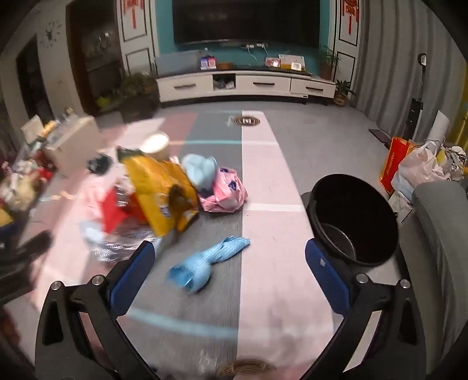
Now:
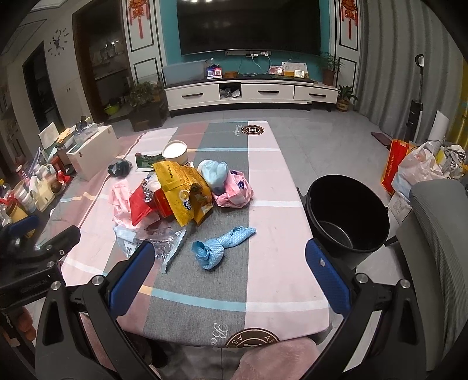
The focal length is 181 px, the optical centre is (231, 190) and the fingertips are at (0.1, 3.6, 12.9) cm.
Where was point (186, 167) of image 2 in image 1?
[167, 163]
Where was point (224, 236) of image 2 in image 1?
[212, 248]
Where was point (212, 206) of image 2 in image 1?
[198, 211]
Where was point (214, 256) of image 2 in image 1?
[199, 276]
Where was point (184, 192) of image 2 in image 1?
[161, 196]
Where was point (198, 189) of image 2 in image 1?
[180, 192]
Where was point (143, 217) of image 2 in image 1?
[118, 224]
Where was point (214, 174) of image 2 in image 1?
[200, 172]
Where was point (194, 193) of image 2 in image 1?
[175, 195]
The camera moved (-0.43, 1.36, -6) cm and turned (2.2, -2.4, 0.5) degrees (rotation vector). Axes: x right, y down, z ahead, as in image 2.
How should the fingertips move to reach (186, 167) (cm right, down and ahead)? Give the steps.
Match in image 1: (167, 163)
Lens distortion: too large to triangulate
Depth by eye ≈ 30.9 cm
Right of the camera ≈ -7.9 cm
Down from the camera ≈ -4.1 cm
From the fingertips = (right, down, depth) - fingertips = (-7.9, -4.1, 30.9) - (0.1, 3.6, 12.9) = (-8.0, -7.7, 18.0) cm
Between the fingers? no
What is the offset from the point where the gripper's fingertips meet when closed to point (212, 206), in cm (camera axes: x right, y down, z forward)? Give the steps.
Match in image 1: (198, 211)
Lens distortion: small
Without the rotation = (198, 211) rotated by (-2.2, 2.4, -0.5) degrees = (206, 218)
Parallax in y = 218 - 206 = 12 px
Pixels from centre = 218 - 190 = 28 px
Depth = (focal length · move down - pixels from centre · move ahead) / parallax = (181 · 1.36 - 28 · (-6)) / 12 = (246.16 - (-168)) / 12 = 414.16 / 12 = 34.5 cm
Right of the camera = (x - centre x) · depth / focal length = (212 - 231) · 34.5 / 181 = -3.6 cm
Down from the camera = (y - centre y) · depth / focal length = (206 - 190) · 34.5 / 181 = 3.0 cm
From the fingertips = (right, down, depth) - fingertips = (-3.6, 3.0, 34.5) - (0.1, 3.6, 12.9) = (-3.7, -0.6, 21.6) cm
Between the fingers? no
